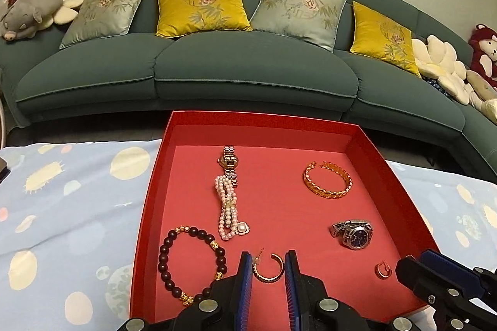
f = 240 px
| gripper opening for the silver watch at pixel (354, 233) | 29 millimetres |
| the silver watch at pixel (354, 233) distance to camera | 213 millimetres |
